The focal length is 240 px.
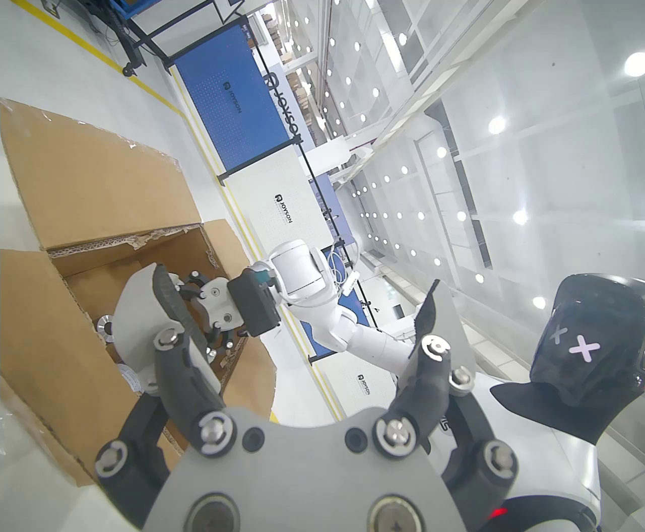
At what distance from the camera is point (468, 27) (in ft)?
10.26

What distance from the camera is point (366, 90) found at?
19.607 feet

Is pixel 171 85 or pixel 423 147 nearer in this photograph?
pixel 171 85

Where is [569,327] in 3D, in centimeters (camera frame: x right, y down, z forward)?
(43.0, 9.4, 36.6)

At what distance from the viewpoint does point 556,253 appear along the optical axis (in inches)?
149.56

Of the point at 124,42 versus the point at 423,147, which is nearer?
the point at 124,42

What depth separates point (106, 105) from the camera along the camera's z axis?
4.883 ft

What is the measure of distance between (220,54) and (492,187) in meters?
4.96

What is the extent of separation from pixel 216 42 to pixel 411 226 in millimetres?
6080

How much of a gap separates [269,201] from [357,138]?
4.11 meters

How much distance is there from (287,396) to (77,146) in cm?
270.6

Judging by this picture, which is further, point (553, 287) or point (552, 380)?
point (553, 287)

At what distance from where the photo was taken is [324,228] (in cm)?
315.9

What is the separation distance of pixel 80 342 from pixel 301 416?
293.7 cm

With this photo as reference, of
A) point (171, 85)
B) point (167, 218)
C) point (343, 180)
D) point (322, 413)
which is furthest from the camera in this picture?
point (343, 180)

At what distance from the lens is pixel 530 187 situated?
382.2cm

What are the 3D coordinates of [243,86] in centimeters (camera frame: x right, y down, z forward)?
(-77.3, -220.2, 278.7)

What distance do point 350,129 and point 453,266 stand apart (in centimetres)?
481.4

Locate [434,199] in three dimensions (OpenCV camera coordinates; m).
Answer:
(3.107, -1.745, 5.843)

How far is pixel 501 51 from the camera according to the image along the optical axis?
3330 millimetres

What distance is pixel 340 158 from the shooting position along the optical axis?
231.38 inches

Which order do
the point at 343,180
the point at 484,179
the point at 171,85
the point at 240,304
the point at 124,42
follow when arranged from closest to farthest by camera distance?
the point at 240,304
the point at 124,42
the point at 171,85
the point at 484,179
the point at 343,180

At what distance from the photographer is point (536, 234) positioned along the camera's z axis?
4006mm
